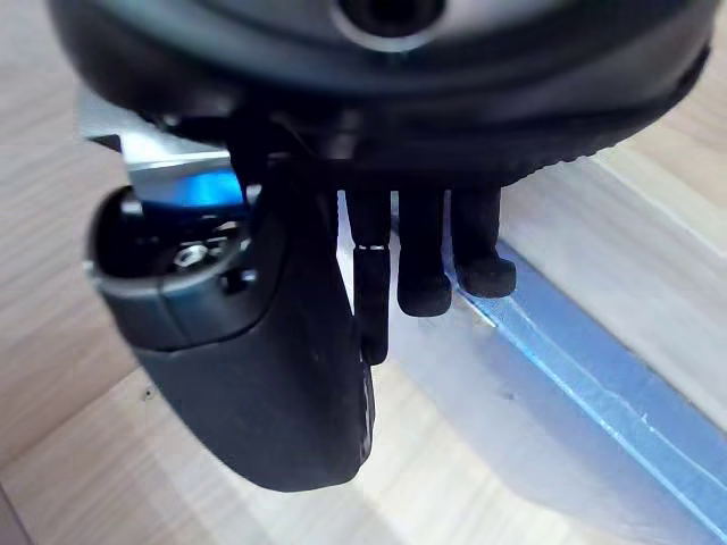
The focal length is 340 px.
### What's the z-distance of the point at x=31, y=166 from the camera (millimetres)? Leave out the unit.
192

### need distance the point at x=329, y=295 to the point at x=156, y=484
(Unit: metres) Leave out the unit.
0.40

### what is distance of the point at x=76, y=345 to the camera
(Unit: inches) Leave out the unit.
12

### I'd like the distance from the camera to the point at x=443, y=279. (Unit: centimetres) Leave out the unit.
13

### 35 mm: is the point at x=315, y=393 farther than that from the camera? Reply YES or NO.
YES

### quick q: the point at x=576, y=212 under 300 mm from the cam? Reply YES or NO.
YES

